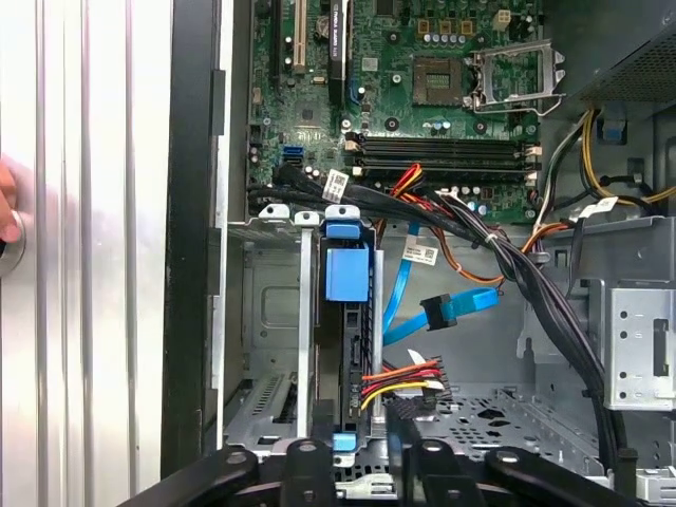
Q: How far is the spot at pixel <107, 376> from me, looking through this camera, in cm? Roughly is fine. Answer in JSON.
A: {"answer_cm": 36}
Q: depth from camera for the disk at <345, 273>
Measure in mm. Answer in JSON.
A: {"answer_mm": 209}
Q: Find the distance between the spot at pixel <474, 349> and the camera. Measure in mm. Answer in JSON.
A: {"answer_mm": 364}
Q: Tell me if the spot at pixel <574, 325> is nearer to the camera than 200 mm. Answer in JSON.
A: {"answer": false}
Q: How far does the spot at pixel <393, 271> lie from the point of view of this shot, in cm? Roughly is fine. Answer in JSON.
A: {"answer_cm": 36}
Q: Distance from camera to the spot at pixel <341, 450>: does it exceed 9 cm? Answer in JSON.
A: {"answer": true}
